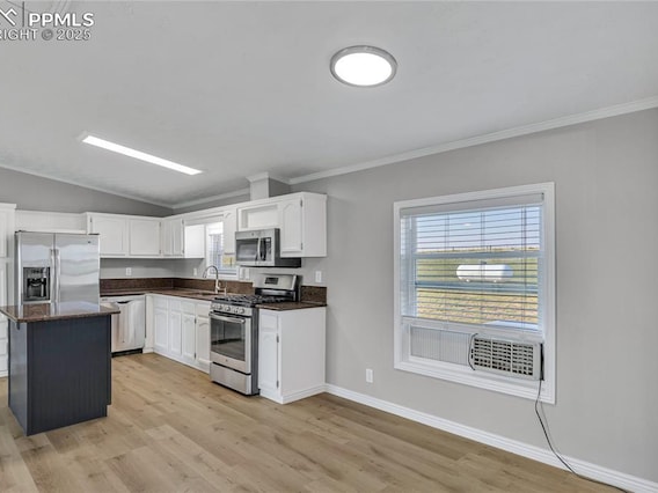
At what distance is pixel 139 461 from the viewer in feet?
9.19

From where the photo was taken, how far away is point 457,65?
2.27 m

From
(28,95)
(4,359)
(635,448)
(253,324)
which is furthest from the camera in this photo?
(4,359)

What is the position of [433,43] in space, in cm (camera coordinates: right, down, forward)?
(52, -101, 208)

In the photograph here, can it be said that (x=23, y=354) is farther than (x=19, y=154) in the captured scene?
No

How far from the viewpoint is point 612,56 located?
2089 millimetres

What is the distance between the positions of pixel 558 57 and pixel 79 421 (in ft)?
14.0

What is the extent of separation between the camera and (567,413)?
2767 mm

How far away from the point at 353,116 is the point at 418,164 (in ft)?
2.88

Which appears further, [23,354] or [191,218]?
[191,218]

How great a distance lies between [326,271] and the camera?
440 cm

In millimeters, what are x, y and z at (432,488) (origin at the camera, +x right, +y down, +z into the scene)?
(625, 1465, 2523)

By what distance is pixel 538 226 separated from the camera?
294 cm

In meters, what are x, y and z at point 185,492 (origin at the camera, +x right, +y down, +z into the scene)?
(-0.85, 1.45, 2.44)

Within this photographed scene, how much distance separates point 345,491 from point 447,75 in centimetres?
250

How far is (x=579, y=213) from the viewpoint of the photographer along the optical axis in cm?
274

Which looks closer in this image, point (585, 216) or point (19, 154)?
point (585, 216)

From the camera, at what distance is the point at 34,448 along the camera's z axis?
297cm

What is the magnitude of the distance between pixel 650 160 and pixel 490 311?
4.55 ft

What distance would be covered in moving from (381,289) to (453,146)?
4.61ft

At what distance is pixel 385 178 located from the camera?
12.7 ft

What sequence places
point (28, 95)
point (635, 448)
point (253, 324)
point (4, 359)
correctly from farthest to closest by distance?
point (4, 359) > point (253, 324) > point (28, 95) > point (635, 448)

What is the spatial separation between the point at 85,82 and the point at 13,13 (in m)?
0.68
